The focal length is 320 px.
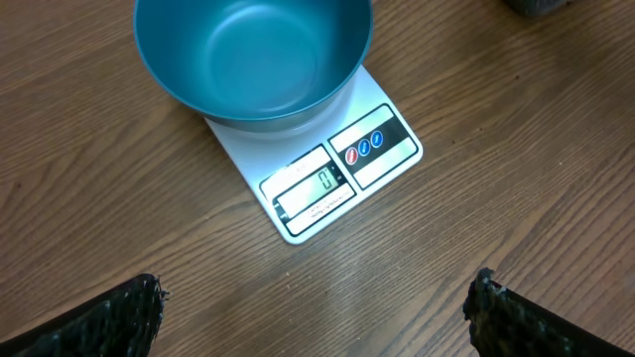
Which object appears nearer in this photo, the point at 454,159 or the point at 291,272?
the point at 291,272

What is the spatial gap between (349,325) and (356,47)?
0.23 m

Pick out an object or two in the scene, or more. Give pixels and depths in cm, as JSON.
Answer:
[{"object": "small display", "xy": [322, 183], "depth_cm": 28.3}]

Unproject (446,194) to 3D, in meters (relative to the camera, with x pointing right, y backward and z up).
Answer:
(0.120, -0.303, -0.014)

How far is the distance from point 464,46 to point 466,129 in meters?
0.10

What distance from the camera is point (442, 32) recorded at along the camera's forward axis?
1.145ft

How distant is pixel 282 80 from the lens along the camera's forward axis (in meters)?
0.28

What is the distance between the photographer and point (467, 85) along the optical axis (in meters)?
0.33

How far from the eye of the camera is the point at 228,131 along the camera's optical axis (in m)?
0.29

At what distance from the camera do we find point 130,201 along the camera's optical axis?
290 mm

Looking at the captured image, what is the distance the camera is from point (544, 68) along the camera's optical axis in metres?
0.34

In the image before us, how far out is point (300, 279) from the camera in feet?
0.92

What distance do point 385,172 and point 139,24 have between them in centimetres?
21.9

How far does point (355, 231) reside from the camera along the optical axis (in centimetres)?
29.1

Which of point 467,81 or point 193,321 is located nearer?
point 193,321

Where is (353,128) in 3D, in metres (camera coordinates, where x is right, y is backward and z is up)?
(0.031, -0.293, 0.046)

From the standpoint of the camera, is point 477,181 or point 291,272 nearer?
point 291,272

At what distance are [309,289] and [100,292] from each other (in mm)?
177
